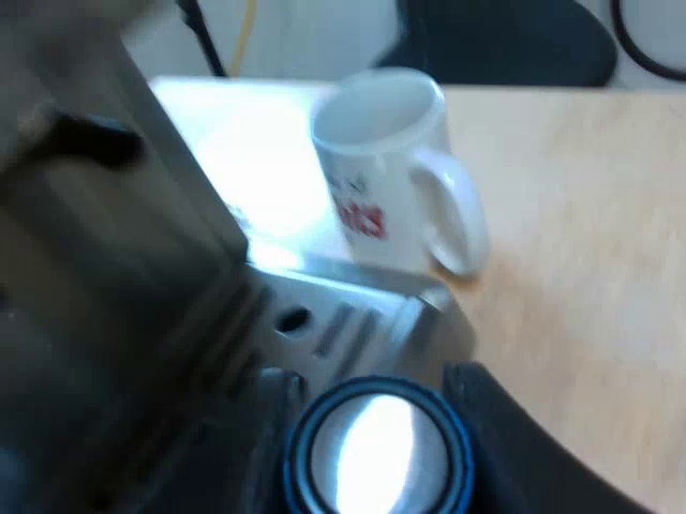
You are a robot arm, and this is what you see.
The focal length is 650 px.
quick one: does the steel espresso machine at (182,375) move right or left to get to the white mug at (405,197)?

Right.

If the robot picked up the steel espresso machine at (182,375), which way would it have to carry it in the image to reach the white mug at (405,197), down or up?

Up.

